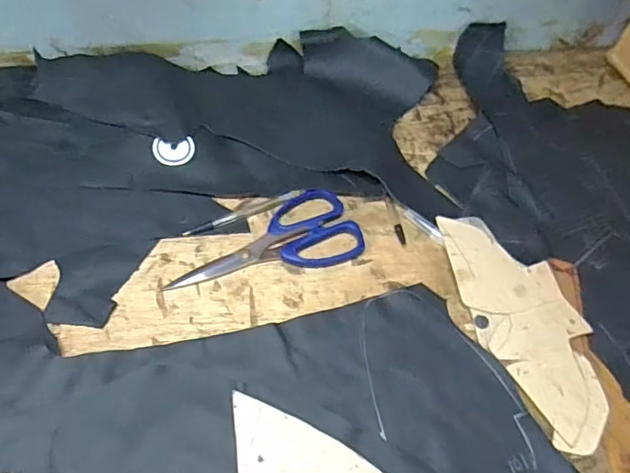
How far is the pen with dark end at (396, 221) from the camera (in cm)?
50.0
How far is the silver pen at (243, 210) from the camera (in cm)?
49.2
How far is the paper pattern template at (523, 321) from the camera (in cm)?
44.3
